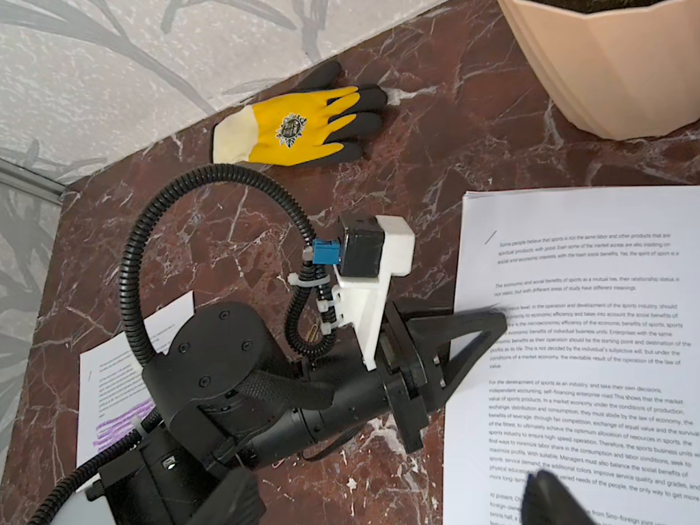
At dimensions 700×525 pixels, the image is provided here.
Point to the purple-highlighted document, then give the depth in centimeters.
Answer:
[116,380], 66.2 centimeters

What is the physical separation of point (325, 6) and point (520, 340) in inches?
17.86

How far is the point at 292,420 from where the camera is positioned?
1.045 feet

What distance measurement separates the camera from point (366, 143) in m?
0.543

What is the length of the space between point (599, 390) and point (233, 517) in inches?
13.63

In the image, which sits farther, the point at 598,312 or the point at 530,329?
the point at 530,329

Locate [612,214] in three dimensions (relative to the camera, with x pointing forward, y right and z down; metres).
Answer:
(0.378, 0.227, -0.039)

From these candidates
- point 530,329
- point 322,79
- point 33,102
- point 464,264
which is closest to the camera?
point 530,329

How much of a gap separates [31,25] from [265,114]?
31.1cm

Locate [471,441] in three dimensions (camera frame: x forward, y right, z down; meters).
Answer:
(0.396, 0.105, 0.141)

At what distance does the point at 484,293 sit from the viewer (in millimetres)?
421

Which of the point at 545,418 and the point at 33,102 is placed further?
the point at 33,102

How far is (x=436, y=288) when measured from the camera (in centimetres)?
44.8

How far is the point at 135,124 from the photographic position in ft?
2.549

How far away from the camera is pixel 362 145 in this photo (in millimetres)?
543

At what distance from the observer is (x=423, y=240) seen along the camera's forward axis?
1.542 feet

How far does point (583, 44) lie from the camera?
0.873 ft

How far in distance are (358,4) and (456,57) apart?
16.0 cm
